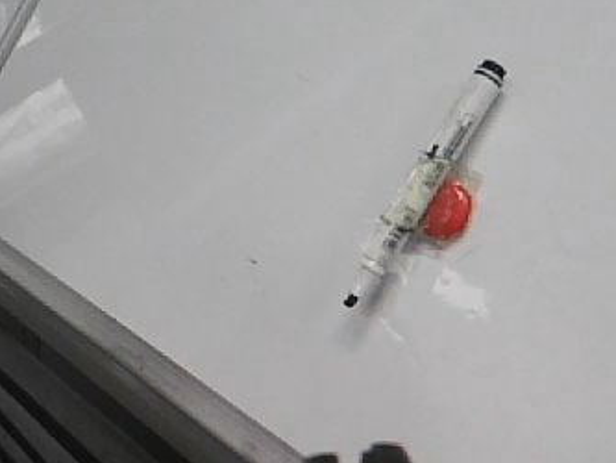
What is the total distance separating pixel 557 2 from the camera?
1.442ft

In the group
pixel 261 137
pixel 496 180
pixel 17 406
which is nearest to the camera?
pixel 496 180

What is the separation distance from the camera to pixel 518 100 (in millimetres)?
437

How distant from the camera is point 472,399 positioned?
1.327 feet

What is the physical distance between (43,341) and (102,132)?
0.543 feet

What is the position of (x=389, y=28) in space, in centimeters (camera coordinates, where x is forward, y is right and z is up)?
(49.8, 4.5, 11.0)

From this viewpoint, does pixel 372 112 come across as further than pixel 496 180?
Yes

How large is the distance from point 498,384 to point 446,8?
202 millimetres

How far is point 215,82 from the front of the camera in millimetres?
567

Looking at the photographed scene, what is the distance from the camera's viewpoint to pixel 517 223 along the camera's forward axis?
1.373 ft

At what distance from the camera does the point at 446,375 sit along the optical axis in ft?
1.364

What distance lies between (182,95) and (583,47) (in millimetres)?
262

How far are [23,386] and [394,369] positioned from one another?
15.78 inches

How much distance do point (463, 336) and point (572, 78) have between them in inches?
5.16

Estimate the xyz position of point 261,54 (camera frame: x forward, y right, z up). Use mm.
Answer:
(550, -27, 106)

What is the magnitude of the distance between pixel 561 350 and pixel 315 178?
0.173 metres

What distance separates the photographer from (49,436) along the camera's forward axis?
0.705 meters

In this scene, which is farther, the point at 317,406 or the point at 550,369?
the point at 317,406

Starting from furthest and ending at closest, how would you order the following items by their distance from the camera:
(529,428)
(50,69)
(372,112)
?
(50,69) > (372,112) > (529,428)

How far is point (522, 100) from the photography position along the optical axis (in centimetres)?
43.5

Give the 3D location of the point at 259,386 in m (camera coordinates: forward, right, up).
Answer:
(0.477, -0.025, -0.082)

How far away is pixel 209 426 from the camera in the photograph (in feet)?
1.587

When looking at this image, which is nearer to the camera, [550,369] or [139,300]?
[550,369]
